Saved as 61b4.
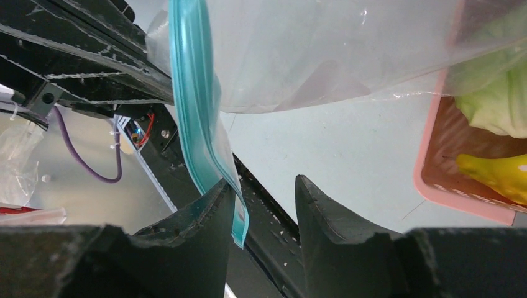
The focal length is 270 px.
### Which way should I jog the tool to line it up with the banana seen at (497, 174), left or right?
right

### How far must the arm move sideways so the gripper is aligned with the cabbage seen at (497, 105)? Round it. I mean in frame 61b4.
0.17 meters right

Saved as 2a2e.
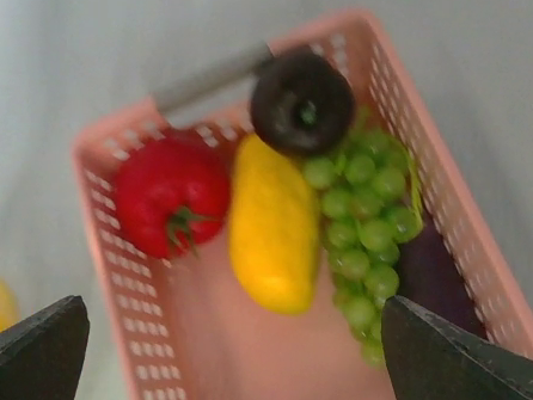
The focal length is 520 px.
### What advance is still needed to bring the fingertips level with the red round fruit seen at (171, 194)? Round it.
0.15 meters

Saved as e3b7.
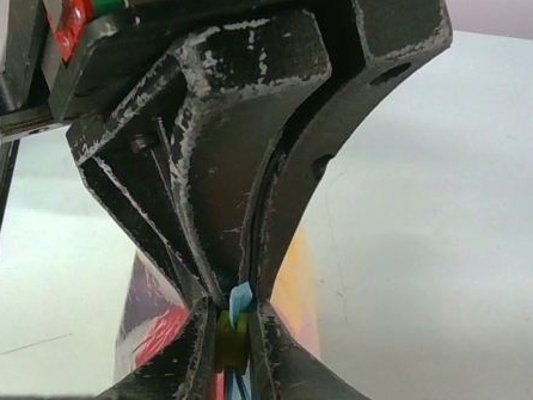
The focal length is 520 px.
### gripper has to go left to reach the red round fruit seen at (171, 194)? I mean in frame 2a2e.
yes

